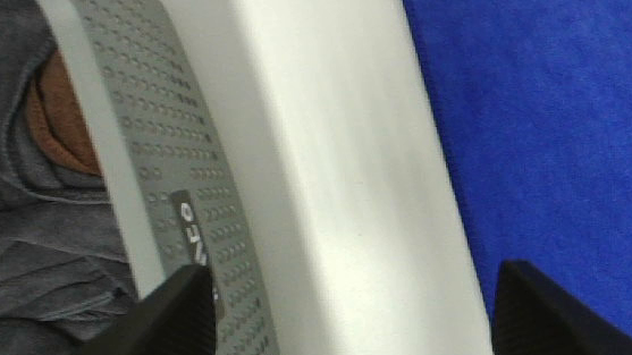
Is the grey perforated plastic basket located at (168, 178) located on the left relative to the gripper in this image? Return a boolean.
True
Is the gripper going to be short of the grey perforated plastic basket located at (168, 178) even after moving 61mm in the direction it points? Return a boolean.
True
